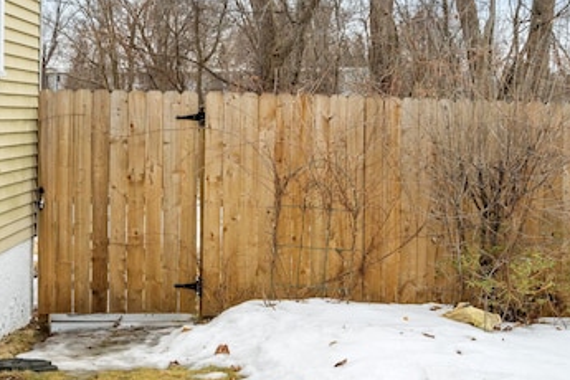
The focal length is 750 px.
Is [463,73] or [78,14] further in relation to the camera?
[78,14]

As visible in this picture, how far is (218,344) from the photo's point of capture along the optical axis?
18.9 ft

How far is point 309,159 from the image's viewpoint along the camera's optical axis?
22.0ft

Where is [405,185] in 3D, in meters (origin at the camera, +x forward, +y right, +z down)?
(6.81, 1.07, -0.04)

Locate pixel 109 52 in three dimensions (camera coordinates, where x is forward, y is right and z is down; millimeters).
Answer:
(11384, -2706, -2130)

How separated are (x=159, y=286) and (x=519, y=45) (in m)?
3.87

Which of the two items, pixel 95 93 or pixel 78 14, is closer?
pixel 95 93

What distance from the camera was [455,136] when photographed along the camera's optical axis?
6.14m

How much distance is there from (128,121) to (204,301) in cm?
176

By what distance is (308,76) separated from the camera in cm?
1037

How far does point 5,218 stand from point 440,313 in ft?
12.2

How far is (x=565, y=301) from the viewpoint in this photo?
6.88 metres

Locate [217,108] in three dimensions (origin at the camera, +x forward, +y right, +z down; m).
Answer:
(6.65, -0.60, -0.73)

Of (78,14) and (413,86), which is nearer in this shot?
(413,86)

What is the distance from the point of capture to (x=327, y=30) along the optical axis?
11433 mm

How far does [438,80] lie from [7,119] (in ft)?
12.3

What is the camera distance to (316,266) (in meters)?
6.85

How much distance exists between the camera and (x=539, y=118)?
5948 mm

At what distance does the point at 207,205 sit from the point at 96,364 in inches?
69.9

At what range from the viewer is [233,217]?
674cm

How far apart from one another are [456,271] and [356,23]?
605 cm
